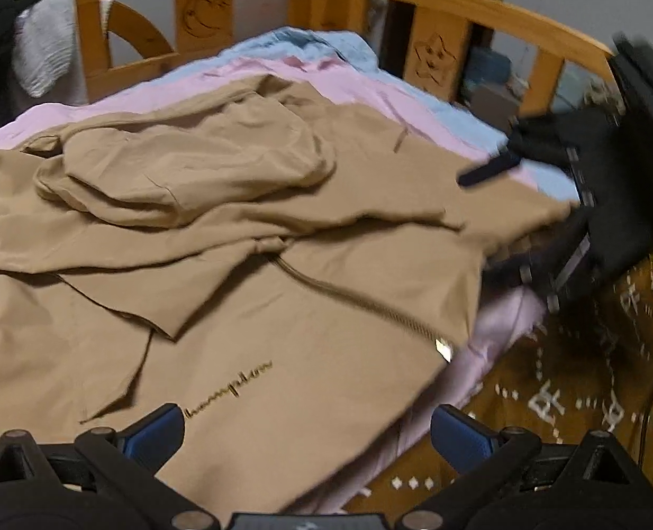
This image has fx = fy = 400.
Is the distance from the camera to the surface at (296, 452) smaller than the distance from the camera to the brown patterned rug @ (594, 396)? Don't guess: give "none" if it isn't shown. yes
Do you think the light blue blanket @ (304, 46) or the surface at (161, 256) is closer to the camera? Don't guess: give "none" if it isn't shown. the surface at (161, 256)
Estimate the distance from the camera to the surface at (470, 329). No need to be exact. 25 cm
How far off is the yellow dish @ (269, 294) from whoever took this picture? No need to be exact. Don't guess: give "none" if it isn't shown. none
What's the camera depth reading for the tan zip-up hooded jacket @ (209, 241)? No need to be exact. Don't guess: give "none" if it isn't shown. 29 cm
